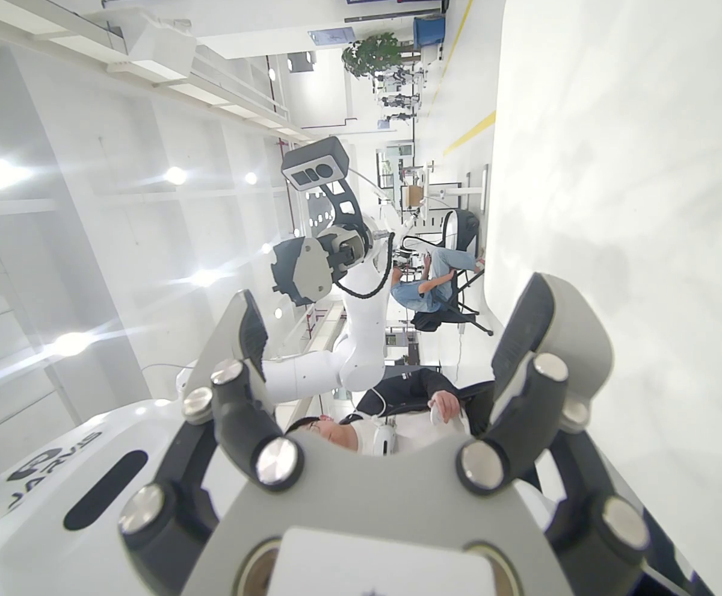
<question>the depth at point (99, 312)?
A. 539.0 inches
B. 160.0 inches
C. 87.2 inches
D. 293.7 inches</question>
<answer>B.</answer>
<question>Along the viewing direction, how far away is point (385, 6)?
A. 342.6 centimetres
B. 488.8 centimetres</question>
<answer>A.</answer>
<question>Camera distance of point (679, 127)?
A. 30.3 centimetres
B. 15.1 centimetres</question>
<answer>B.</answer>
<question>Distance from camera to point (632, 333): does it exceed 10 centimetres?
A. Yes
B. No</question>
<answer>A.</answer>
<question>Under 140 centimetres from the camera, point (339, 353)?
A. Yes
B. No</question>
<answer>A.</answer>
